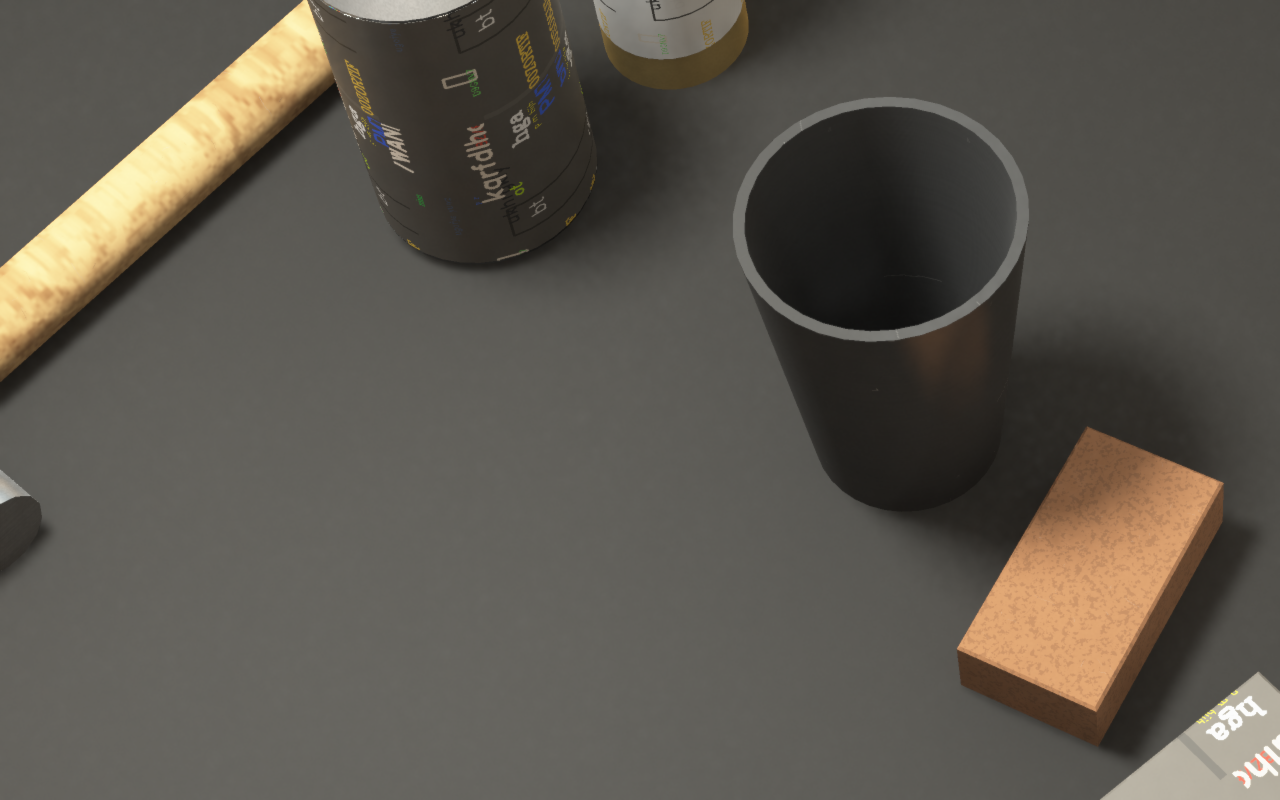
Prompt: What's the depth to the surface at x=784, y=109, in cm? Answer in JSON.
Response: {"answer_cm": 96.6}

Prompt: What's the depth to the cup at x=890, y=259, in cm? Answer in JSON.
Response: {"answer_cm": 88.0}

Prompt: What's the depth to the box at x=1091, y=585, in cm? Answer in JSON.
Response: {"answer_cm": 84.5}

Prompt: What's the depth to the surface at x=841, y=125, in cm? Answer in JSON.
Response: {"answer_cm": 83.7}

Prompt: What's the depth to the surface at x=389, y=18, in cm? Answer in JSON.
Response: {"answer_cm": 85.1}

